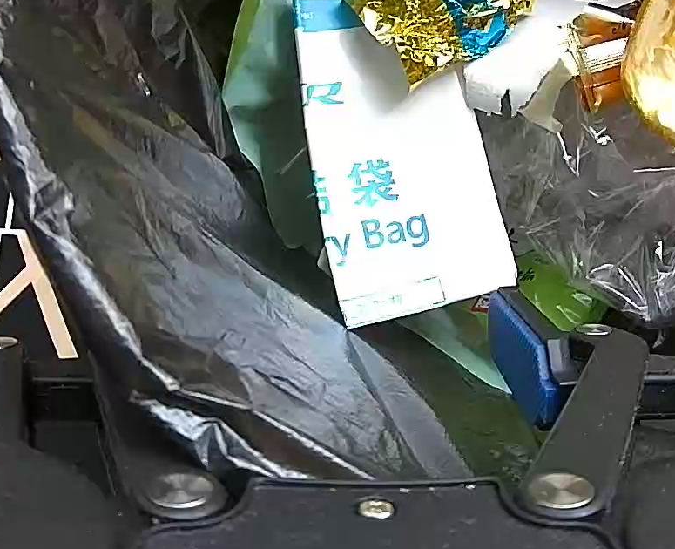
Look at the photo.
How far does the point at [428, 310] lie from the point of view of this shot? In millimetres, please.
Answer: Roughly 203mm.
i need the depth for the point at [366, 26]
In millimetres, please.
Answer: Roughly 211mm.
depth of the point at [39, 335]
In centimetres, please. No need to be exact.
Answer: Roughly 29cm.
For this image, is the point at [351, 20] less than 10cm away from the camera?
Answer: No.
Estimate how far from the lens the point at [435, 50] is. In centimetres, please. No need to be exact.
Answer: Roughly 21cm.
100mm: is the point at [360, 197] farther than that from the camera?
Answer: Yes.
